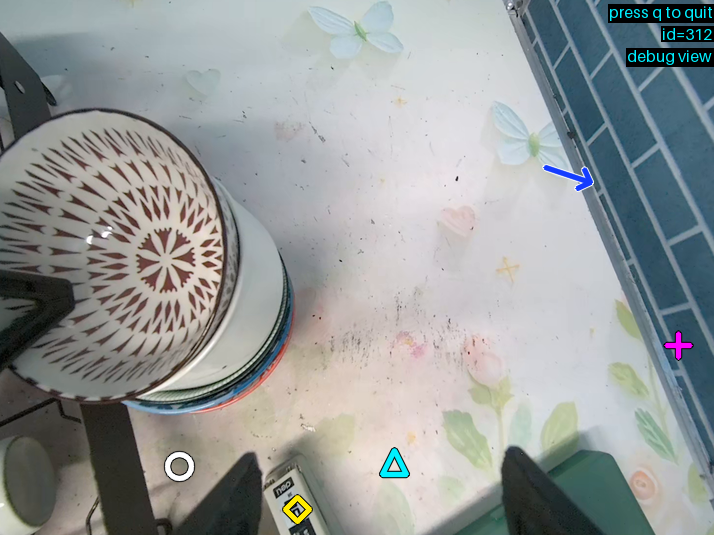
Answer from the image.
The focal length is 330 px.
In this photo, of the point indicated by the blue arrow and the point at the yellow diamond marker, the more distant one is the point indicated by the blue arrow.
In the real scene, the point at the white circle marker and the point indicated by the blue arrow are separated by 51.9 cm, point to point.
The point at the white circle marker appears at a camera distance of 24.4 cm.
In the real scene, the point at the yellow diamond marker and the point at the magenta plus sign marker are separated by 41.5 cm, point to point.
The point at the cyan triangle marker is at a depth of 25.5 cm.
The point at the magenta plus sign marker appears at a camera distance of 33.7 cm.
